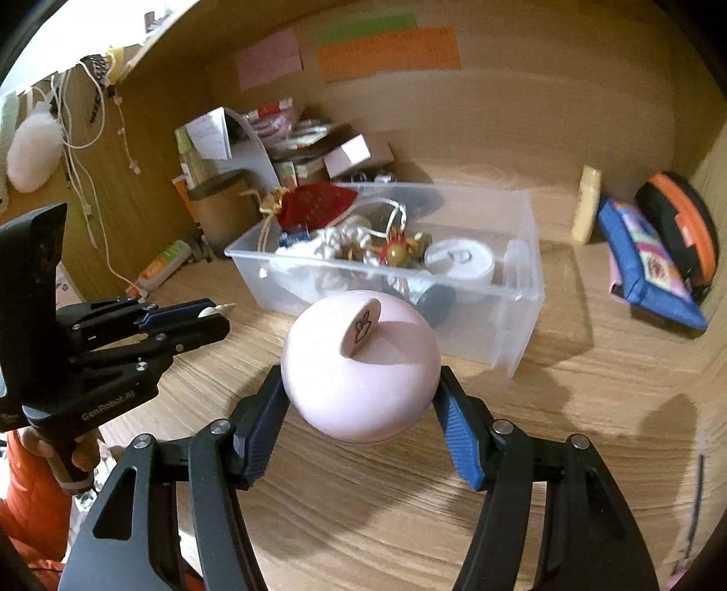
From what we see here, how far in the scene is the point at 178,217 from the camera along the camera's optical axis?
1.390 ft

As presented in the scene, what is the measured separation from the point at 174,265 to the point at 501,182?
514 millimetres

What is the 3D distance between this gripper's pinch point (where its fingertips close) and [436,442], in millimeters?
74

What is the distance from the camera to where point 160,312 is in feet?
0.50

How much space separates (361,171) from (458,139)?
142mm

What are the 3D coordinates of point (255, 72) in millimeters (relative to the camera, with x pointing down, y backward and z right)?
(-406, -347, -184)

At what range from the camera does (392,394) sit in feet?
0.27

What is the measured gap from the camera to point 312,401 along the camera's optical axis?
0.286 feet

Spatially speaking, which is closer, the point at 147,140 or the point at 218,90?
the point at 147,140

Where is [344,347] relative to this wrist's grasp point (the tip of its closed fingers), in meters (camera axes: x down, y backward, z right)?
(-0.023, 0.044, -0.006)

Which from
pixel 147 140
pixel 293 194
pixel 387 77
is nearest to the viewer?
pixel 293 194

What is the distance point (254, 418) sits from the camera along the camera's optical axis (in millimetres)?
79

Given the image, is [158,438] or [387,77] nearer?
[158,438]

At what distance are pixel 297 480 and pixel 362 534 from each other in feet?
0.18

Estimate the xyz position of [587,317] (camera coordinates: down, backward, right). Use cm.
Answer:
(1.4, -19.7, 21.2)

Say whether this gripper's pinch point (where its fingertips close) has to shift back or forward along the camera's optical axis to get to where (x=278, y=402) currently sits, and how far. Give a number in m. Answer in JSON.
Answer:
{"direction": "back", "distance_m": 0.032}

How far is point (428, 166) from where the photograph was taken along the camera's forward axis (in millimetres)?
363

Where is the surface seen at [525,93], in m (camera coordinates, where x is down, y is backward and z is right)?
(-0.258, -0.229, 0.205)

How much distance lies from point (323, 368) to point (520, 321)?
0.393 feet

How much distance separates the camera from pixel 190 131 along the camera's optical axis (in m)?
0.31

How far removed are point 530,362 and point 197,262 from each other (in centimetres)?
46.6

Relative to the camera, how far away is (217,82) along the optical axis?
14.89 inches

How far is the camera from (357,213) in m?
0.33

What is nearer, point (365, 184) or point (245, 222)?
point (365, 184)

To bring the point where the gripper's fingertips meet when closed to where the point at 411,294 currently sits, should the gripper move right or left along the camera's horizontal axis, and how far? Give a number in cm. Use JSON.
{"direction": "right", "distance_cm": 3.1}

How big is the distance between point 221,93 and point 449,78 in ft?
1.44

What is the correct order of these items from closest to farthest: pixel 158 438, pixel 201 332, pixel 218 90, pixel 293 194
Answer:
1. pixel 201 332
2. pixel 158 438
3. pixel 293 194
4. pixel 218 90
